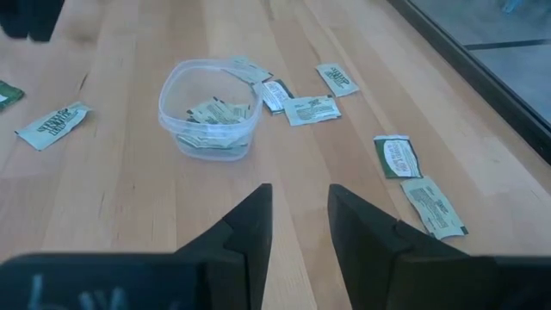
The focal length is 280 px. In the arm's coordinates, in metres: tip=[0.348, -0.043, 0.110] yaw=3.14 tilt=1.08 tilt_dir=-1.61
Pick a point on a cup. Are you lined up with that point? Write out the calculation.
Cup: pixel (211, 109)
Going straight down, the gripper lands at: (277, 289)
Gap right in the image ≈ -0.063 m
Gap up in the image ≈ 0.137 m
Image right, in the arm's axes = (cos(yaw), sin(yaw)) = (cos(3.14), sin(3.14)) = (-1.000, 0.002)
Image up, in the arm's axes = (-sin(yaw), cos(yaw)) = (-0.002, -1.000)
Move = gap right · image right + gap up · image up = -0.063 · (-1.000, 0.002) + 0.137 · (-0.002, -1.000) = (0.063, -0.137) m
New position = tip + move = (0.348, -0.043) + (0.063, -0.137) = (0.411, -0.180) m
Distance to move = √(0.063² + (-0.137)²) = 0.151 m
Lined up (within 0.02 m)? 0.151 ≥ 0.02, so no
